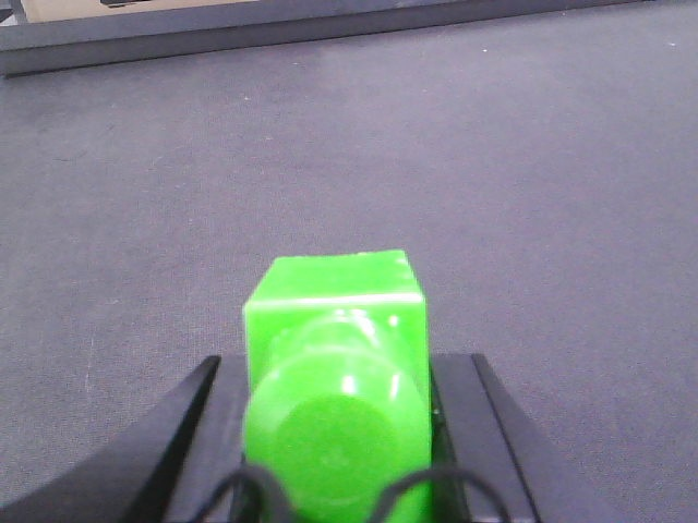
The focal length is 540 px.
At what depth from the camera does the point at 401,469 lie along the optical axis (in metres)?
0.09

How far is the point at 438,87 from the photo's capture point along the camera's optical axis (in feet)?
2.70

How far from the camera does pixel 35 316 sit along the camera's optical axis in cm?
52.4

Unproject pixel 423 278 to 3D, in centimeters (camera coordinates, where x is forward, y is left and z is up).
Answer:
(54.1, -8.7, -4.1)

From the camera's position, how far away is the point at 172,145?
2.409 ft

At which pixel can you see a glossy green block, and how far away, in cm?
(333, 300), 10.2 cm

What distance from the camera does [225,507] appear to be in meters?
0.08

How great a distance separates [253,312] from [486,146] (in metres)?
0.65

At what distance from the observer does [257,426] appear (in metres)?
0.09

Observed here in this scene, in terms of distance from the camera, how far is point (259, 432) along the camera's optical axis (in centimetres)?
8.9

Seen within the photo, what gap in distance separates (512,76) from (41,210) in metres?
0.68

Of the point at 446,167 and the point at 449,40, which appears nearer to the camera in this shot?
the point at 446,167

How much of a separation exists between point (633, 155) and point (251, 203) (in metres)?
0.47

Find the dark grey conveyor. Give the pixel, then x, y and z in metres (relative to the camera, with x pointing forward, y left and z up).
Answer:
(436,163), at (0.682, -0.126, 0.093)

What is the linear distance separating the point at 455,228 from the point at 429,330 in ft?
0.49

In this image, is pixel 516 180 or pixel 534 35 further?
pixel 534 35

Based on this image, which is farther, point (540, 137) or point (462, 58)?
point (462, 58)

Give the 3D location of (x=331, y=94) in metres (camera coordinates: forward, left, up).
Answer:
(0.819, 0.009, 0.217)

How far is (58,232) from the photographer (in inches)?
24.17
